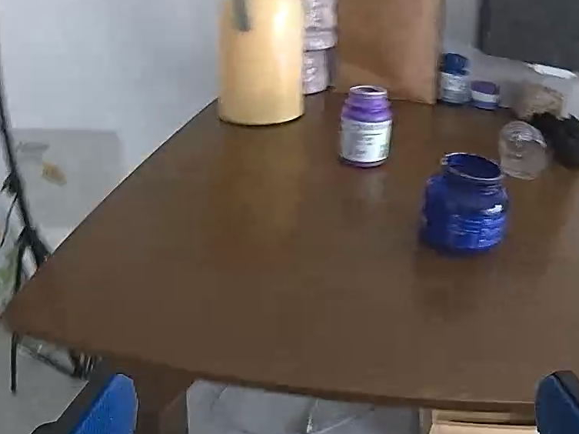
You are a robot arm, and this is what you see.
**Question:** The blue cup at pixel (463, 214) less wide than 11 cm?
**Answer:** yep

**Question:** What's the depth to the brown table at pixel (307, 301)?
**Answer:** 39.1 cm

